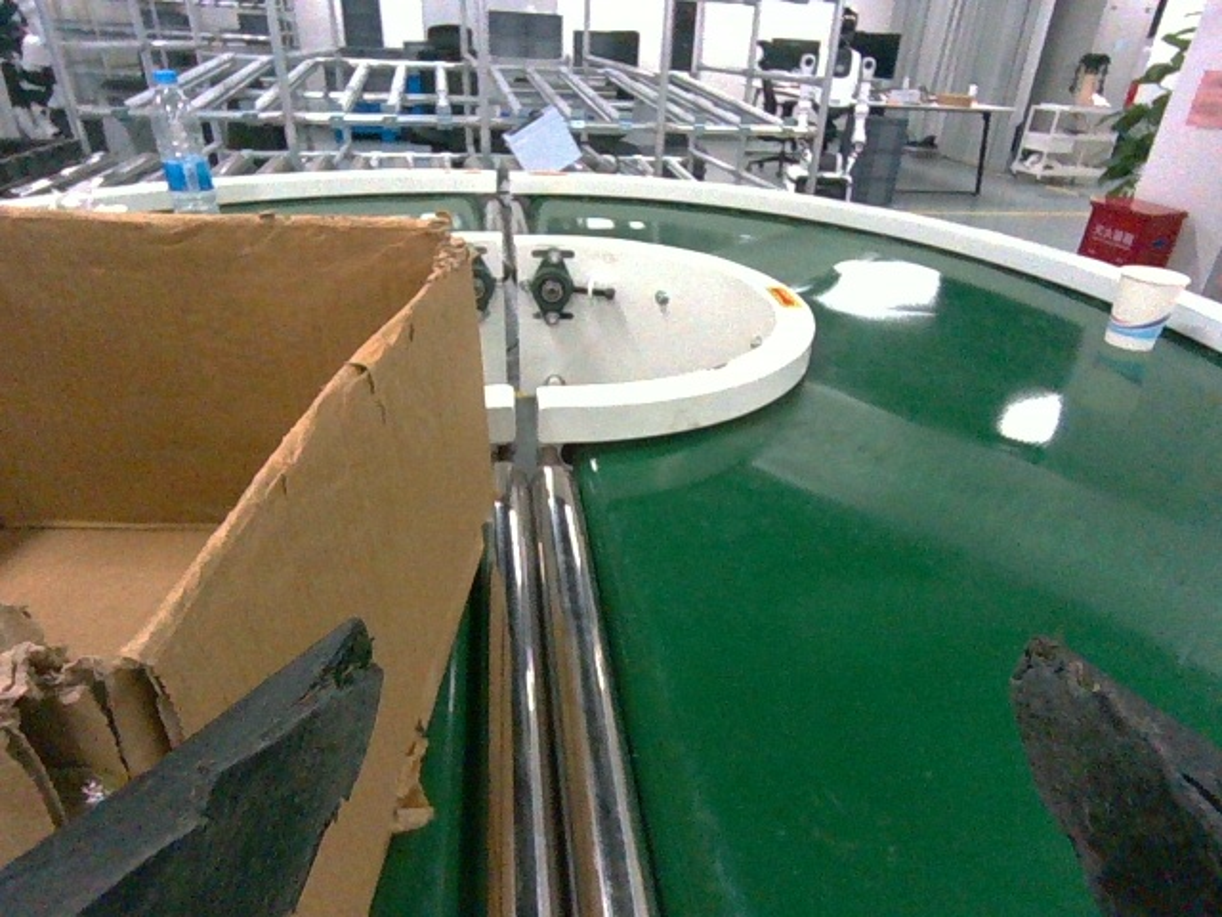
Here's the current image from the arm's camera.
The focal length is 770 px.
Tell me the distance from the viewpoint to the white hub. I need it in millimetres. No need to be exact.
1060
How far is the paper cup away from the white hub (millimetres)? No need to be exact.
576
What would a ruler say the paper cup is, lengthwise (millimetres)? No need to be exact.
99
